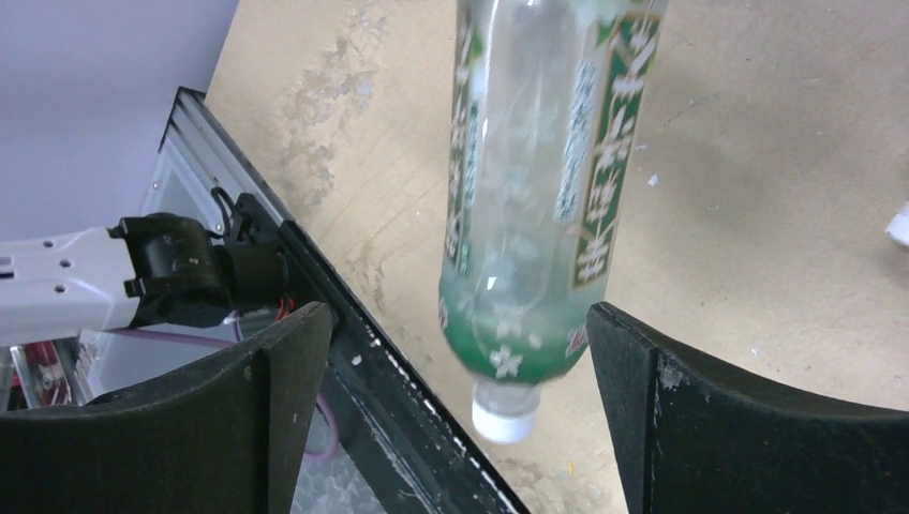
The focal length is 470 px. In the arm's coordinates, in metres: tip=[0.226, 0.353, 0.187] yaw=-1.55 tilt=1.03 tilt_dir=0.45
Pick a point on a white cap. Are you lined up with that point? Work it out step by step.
White cap: at (503, 428)
Spot straight below the gripper: (484, 308)
Offset right in the picture ≈ -0.011 m (measured in the arm's xy plane; from this camera angle, the point appears right of the landing spot)
Offset up in the picture ≈ -0.054 m
Picture right, in the arm's axes = (cos(yaw), sin(yaw)) = (cos(-1.55), sin(-1.55)) = (0.021, -1.000)
Picture up, in the arm's axes = (-sin(yaw), cos(yaw)) = (1.000, 0.021)
Move = offset right × picture right + offset up × picture up = -0.011 × (0.021, -1.000) + (-0.054) × (1.000, 0.021) = (-0.054, 0.010) m
Target = tip + move = (0.226, 0.353) + (-0.054, 0.010) = (0.172, 0.363) m
Length of the move = √((-0.054)² + 0.010²) = 0.055 m
Lined up (within 0.02 m)? 0.055 ≥ 0.02, so no
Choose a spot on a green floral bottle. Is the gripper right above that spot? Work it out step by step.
Green floral bottle: at (553, 56)
Spot straight below the gripper: (484, 308)
Offset right in the picture ≈ 0.034 m
Offset up in the picture ≈ 0.075 m
Picture right, in the arm's axes = (cos(yaw), sin(yaw)) = (cos(-1.55), sin(-1.55)) = (0.021, -1.000)
Picture up, in the arm's axes = (-sin(yaw), cos(yaw)) = (1.000, 0.021)
Move = offset right × picture right + offset up × picture up = 0.034 × (0.021, -1.000) + 0.075 × (1.000, 0.021) = (0.076, -0.032) m
Target = tip + move = (0.226, 0.353) + (0.076, -0.032) = (0.302, 0.321) m
Length of the move = √(0.076² + (-0.032)²) = 0.082 m
Lined up (within 0.02 m)? 0.082 ≥ 0.02, so no
